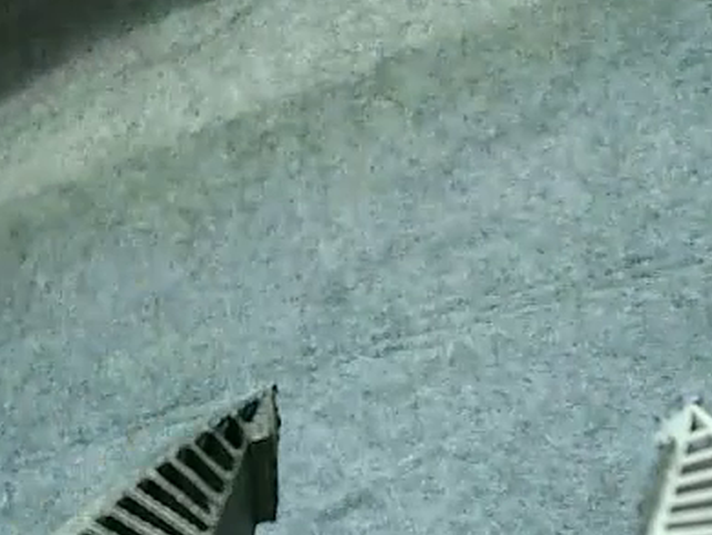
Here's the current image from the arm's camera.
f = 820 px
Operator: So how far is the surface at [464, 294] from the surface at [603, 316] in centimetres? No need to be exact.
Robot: 5
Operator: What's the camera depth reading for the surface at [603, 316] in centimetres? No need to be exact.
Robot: 30
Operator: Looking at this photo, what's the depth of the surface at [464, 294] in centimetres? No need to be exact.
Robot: 31
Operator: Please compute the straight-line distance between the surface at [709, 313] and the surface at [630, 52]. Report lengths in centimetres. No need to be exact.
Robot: 11
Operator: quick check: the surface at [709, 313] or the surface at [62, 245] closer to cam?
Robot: surface at [709, 313]
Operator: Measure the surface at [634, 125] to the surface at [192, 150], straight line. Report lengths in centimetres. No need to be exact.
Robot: 18
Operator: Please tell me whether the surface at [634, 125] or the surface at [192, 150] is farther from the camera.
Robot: surface at [192, 150]
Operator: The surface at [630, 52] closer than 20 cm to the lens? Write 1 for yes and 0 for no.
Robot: 0
